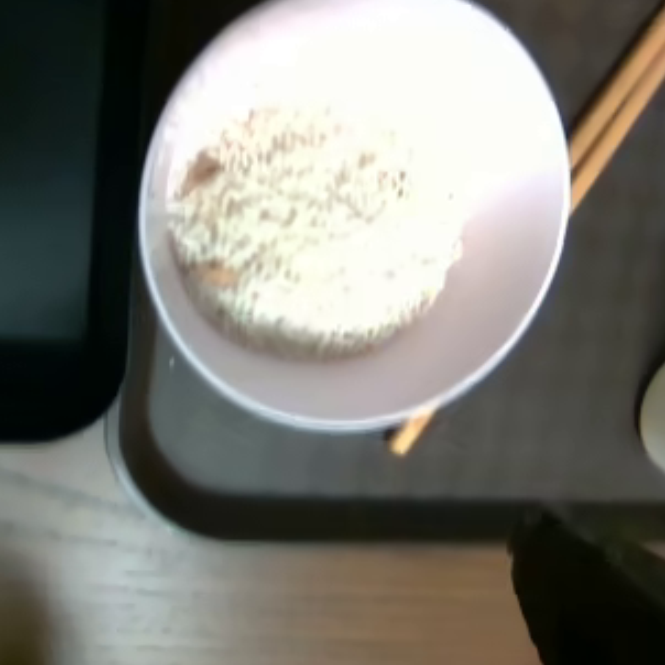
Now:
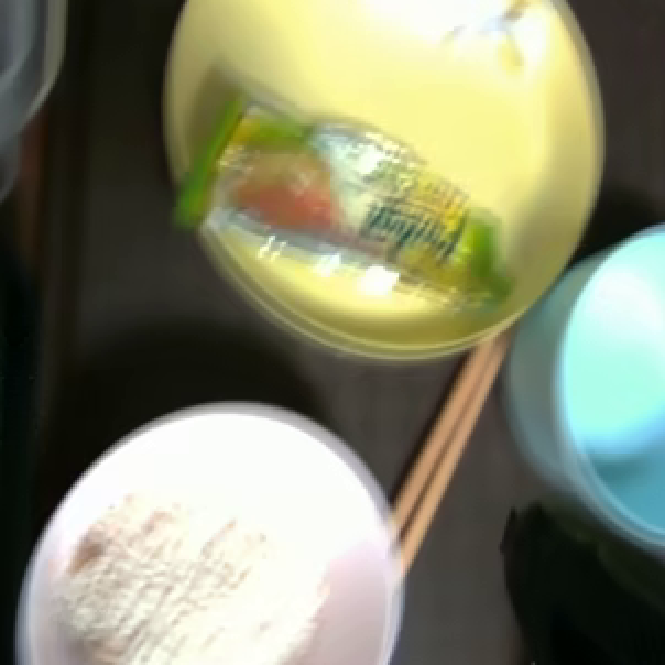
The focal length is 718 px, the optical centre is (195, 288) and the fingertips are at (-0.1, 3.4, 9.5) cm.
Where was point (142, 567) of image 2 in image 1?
[264, 190]
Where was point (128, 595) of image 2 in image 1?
[247, 218]
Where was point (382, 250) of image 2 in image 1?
out of view
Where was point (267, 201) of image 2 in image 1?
out of view
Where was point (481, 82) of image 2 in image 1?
out of view
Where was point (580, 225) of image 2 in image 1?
out of view
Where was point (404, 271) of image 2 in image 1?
out of view
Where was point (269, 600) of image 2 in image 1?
[401, 244]
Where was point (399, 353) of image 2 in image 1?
out of view
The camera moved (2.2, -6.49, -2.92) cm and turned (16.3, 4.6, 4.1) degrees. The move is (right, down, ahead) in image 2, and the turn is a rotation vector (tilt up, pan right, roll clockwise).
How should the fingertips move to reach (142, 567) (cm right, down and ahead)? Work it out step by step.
In image 1: (264, 190)
Lens distortion: small
Without the rotation = (264, 190) rotated by (-16.3, -4.6, -4.1) degrees = (206, 393)
Shift in y = 393 - 567 = -174 px
Pixels from centre = 393 - 288 = 105 px
Depth = (focal length × move down - pixels from centre × move ahead) / shift = (718 × (-6.49) - 105 × (-2.92)) / (-174) = (-4659.82 - (-306.6)) / (-174) = -4353.22 / (-174) = 25.0 cm
Right of the camera = (x - centre x) × depth / focal length = (142 - 195) × 25.0 / 718 = -1.8 cm
Down from the camera = (y - centre y) × depth / focal length = (567 - 288) × 25.0 / 718 = 9.7 cm
Offset = (right, down, depth) - fingertips = (-1.8, 9.7, 25.0) - (-0.1, 3.4, 9.5) = (-1.7, 6.3, 15.5) cm
Between the fingers? no
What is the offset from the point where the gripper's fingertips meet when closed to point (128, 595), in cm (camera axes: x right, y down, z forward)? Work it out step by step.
In image 1: (247, 218)
Lens distortion: small
Without the rotation = (247, 218) rotated by (-16.3, -4.6, -4.1) degrees = (191, 422)
Shift in y = 422 - 595 = -173 px
Pixels from centre = 422 - 288 = 134 px
Depth = (focal length × move down - pixels from centre × move ahead) / shift = (718 × (-6.49) - 134 × (-2.92)) / (-173) = (-4659.82 - (-391.28)) / (-173) = -4268.54 / (-173) = 24.7 cm
Right of the camera = (x - centre x) × depth / focal length = (128 - 195) × 24.7 / 718 = -2.3 cm
Down from the camera = (y - centre y) × depth / focal length = (595 - 288) × 24.7 / 718 = 10.6 cm
Offset = (right, down, depth) - fingertips = (-2.3, 10.6, 24.7) - (-0.1, 3.4, 9.5) = (-2.2, 7.2, 15.2) cm
Between the fingers? no
